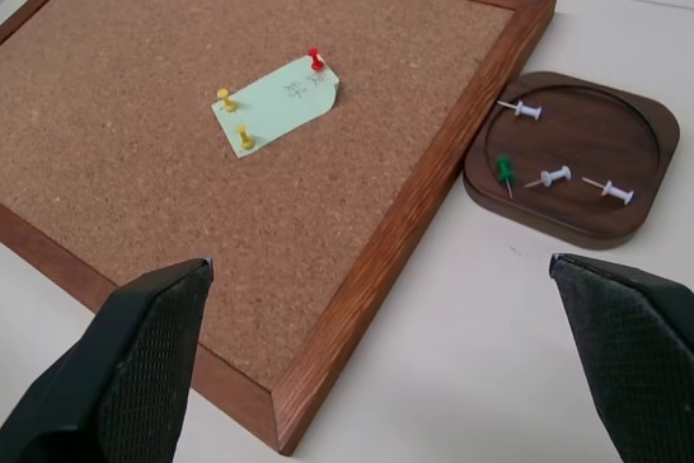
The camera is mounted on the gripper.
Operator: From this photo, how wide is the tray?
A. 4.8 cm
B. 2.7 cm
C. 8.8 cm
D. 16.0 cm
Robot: C
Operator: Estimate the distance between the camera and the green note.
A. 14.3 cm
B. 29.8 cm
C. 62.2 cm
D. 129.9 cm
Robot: B
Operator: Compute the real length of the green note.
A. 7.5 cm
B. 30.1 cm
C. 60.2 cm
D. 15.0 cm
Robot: A
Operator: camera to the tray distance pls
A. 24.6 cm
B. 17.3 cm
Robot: A
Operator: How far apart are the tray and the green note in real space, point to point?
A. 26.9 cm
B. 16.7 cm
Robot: B
